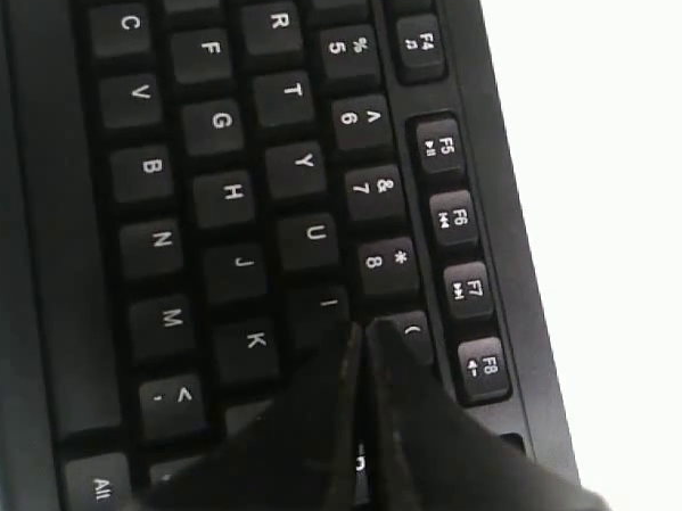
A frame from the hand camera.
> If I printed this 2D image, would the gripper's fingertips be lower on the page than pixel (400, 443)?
no
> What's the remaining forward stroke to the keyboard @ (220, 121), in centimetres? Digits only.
4.4
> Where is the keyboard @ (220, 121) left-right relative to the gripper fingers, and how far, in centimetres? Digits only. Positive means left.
+3.6
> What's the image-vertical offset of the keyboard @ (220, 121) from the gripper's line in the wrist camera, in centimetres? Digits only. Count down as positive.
-5.0
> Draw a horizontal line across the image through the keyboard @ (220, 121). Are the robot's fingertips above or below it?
below
